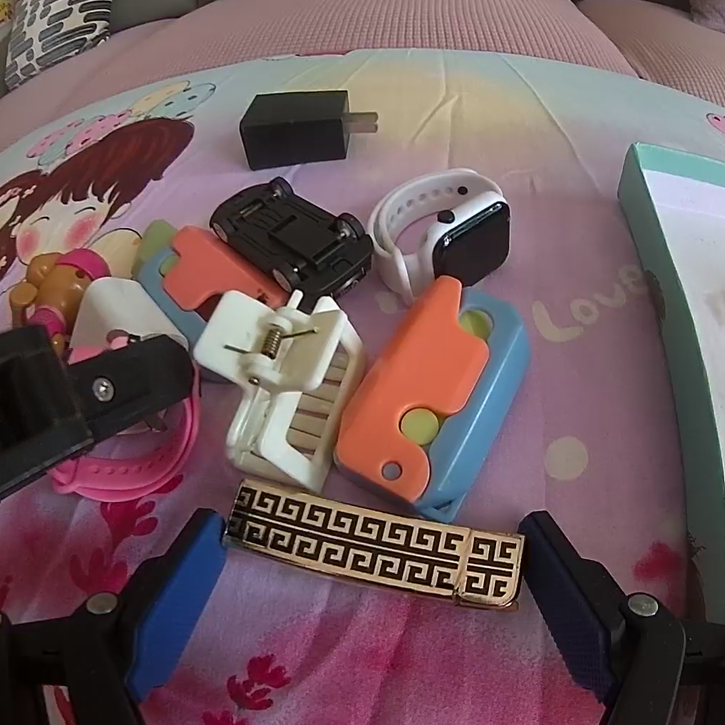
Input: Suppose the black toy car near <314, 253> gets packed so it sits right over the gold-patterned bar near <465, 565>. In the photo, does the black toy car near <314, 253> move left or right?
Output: right
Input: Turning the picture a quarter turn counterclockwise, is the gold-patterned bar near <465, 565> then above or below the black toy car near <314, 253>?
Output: above
